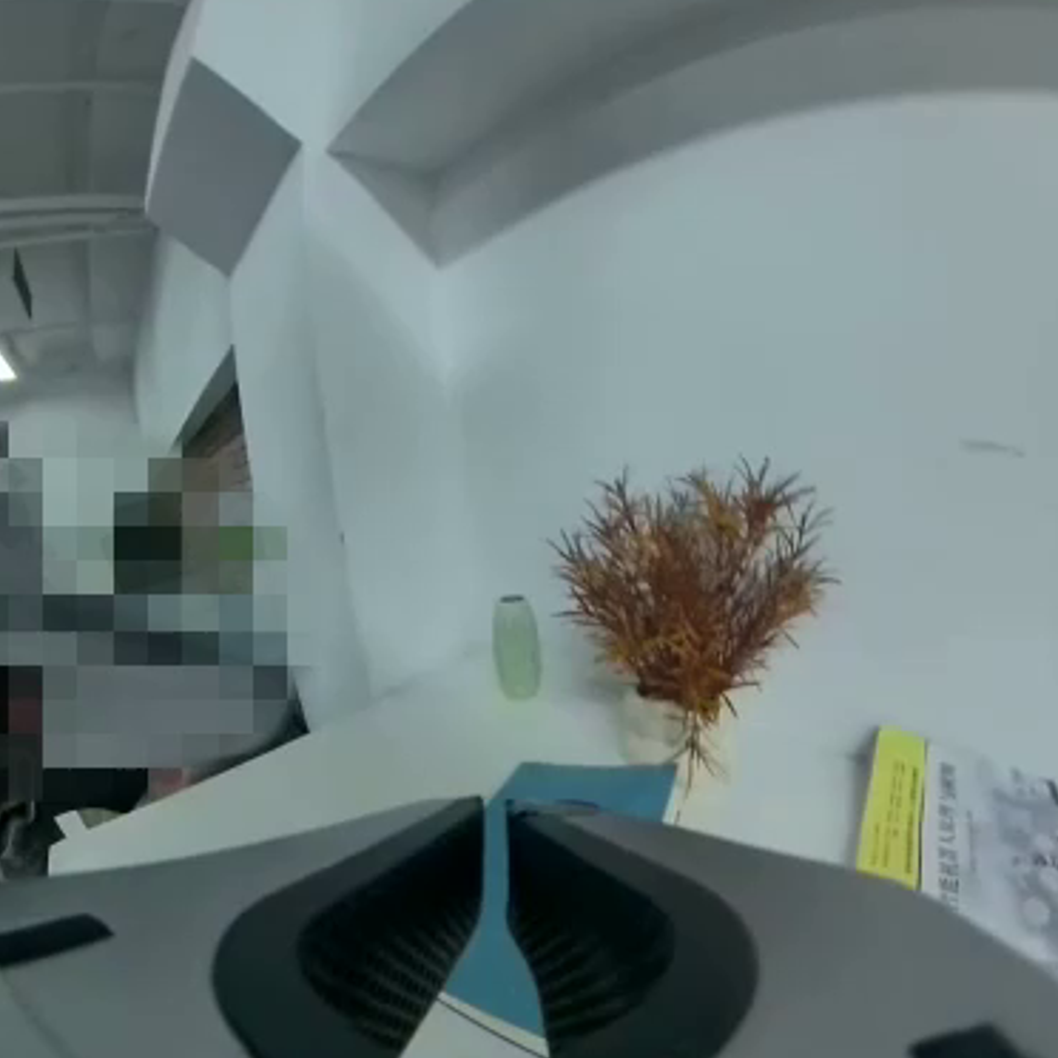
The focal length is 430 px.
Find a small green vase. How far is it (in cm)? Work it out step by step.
Pixel: (516, 644)
Edges: (517, 595), (517, 701)
Size in pixels = 701 - 595 = 106 px
Actual size: about 12.6 cm
Depth = focal length * actual size / size in pixels = 430 * 12.6 / 106 = 51.1 cm
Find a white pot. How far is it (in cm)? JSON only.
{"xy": [652, 726], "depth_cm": 33.6}
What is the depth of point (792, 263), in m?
0.249
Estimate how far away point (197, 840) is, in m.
0.308
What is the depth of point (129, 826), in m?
0.316
